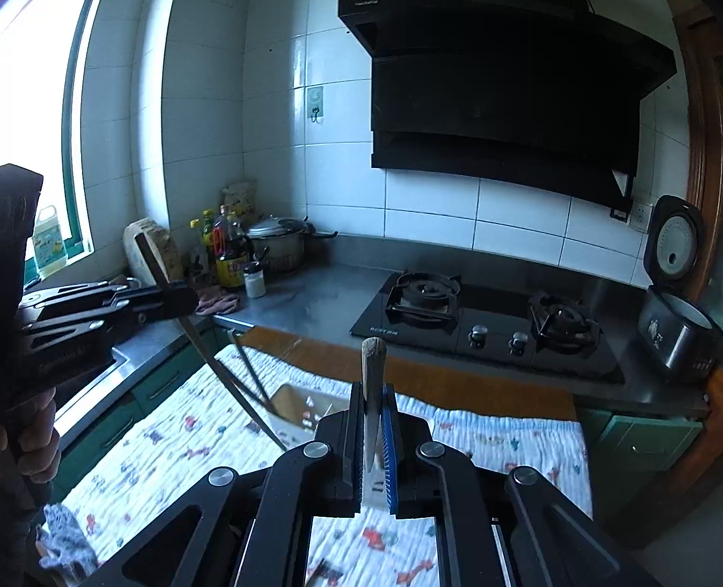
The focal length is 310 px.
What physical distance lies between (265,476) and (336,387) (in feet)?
1.68

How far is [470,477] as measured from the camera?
0.06 meters

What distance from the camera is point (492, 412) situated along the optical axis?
494mm

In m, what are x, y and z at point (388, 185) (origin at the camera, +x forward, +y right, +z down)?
(1.050, 0.097, -0.392)

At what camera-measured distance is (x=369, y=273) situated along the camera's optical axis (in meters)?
1.12

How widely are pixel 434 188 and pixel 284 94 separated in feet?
2.37

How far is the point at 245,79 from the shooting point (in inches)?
40.75

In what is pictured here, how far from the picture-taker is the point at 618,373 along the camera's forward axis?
0.57m

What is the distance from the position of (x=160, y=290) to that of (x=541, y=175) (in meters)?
1.00

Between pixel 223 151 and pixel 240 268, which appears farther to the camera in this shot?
pixel 223 151

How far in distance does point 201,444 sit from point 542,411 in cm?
63.0

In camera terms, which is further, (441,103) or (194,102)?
(194,102)

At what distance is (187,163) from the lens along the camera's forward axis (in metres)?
0.93

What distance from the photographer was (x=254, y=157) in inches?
46.65

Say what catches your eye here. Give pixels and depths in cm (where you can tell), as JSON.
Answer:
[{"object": "steel worktop", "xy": [319, 295], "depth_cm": 96.0}, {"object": "rice cooker", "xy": [675, 325]}, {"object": "black two-burner gas hob", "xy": [487, 319]}, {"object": "lidded pot", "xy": [275, 246]}, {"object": "small open cardboard box", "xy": [301, 409], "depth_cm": 38.1}, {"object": "long thin blade", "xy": [231, 374]}]

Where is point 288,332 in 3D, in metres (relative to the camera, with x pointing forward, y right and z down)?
(0.772, -0.191, 0.099)

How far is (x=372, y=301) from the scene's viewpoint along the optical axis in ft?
2.98

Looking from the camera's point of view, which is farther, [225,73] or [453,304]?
[225,73]
